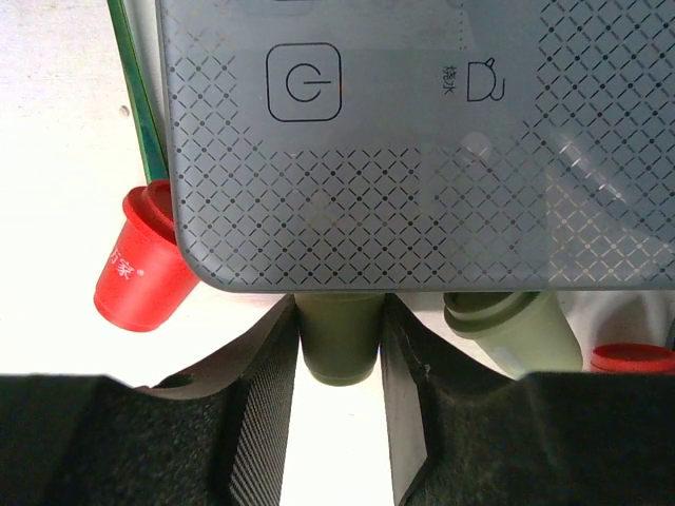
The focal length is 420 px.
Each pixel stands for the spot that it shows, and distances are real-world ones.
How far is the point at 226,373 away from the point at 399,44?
0.077 meters

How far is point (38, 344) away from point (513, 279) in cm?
17.2

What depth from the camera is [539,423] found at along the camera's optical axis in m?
0.036

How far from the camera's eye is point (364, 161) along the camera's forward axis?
3.74 inches

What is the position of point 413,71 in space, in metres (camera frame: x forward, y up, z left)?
(0.091, 0.041, -0.016)

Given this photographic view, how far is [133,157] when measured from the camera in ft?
0.471

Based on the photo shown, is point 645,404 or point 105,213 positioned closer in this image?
point 645,404

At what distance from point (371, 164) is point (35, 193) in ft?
0.420

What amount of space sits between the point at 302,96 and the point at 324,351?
0.079 meters

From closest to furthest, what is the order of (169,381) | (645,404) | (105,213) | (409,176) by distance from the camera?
(645,404) → (169,381) → (409,176) → (105,213)

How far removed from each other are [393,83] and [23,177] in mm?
137

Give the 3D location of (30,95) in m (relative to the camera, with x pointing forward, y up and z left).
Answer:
(0.140, 0.055, 0.106)

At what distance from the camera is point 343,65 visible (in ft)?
0.298

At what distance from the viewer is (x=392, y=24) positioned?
0.089 meters

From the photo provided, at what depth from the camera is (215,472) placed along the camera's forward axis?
63mm

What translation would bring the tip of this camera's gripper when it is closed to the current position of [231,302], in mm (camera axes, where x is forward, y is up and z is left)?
(4, 1, 35)

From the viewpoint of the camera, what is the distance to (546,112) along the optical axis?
9.2 cm

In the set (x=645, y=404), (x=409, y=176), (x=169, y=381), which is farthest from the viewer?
(x=409, y=176)

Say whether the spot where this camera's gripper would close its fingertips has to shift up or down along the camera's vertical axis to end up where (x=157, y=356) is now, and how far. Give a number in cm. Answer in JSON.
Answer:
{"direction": "down", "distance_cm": 2.1}

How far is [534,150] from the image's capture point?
93 millimetres

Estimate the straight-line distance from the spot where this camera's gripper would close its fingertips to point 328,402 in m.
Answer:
0.041

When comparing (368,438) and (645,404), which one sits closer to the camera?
(645,404)

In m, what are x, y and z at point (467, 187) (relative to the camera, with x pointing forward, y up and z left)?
(0.096, 0.016, -0.029)

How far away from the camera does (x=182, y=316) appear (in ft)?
0.509

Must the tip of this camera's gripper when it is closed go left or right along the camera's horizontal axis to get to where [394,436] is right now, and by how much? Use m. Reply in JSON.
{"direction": "right", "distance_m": 0.020}

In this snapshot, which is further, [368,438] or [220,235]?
[368,438]

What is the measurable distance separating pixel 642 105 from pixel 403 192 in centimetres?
5.6
